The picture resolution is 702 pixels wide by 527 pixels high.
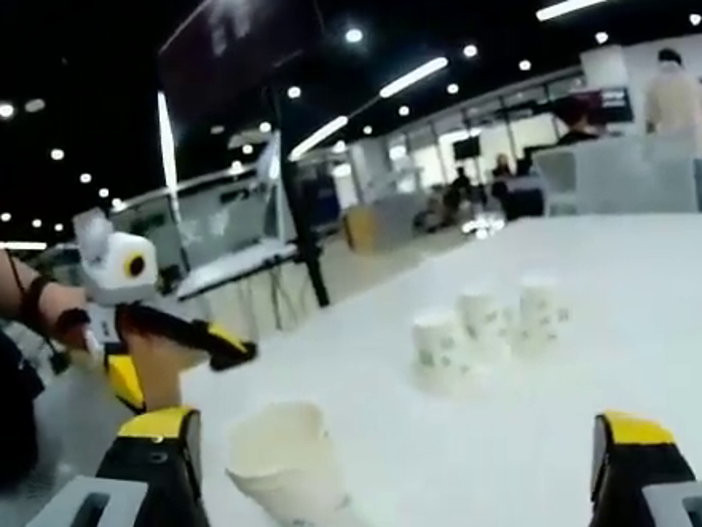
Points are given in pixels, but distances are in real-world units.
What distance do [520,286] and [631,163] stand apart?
882 mm

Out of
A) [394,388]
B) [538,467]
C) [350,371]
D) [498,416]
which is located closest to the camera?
[538,467]

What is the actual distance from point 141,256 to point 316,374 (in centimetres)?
28.1

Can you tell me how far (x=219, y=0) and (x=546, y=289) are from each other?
0.927 m

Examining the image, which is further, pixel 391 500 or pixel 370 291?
pixel 370 291

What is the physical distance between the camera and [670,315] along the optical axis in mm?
279

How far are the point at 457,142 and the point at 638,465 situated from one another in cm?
510.5

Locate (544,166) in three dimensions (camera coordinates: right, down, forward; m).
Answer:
(1.264, -0.652, 1.910)

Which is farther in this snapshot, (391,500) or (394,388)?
(394,388)

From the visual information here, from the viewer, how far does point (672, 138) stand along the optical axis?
0.617 m

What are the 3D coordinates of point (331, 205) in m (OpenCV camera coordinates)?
(-0.326, -0.929, 5.363)

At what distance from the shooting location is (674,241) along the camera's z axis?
479mm

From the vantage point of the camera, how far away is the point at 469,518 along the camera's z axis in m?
0.171

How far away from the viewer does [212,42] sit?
659 millimetres

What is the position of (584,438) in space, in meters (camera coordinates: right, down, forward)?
(0.181, 0.141, 0.195)

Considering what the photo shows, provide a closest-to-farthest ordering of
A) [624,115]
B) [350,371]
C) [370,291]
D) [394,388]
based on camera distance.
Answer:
[394,388]
[350,371]
[370,291]
[624,115]

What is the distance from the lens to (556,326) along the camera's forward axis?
316 millimetres

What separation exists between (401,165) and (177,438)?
5437 mm

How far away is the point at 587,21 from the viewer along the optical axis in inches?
105.30

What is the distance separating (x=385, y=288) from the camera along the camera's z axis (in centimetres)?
78.5

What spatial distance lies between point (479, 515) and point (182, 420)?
200mm

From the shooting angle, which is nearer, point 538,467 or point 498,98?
point 538,467

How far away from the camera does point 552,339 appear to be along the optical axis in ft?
1.050
